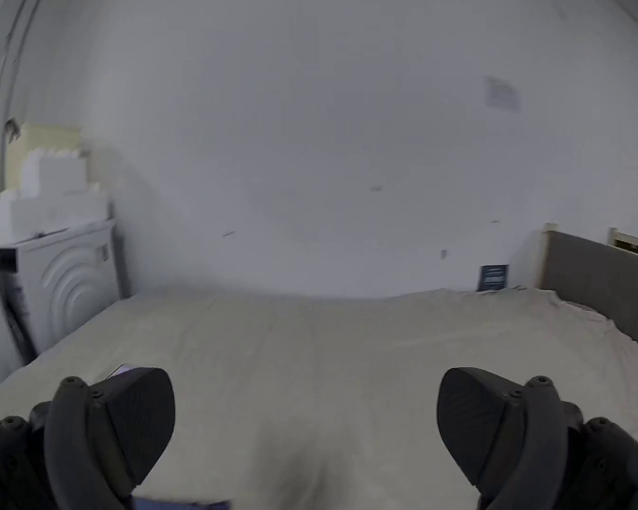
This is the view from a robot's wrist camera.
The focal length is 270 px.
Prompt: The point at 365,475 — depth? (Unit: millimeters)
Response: 355mm

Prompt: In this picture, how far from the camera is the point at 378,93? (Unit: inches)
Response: 39.2in

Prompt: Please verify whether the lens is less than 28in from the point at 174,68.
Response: no

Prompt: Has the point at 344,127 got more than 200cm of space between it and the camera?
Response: no

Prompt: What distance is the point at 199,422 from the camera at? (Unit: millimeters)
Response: 450mm

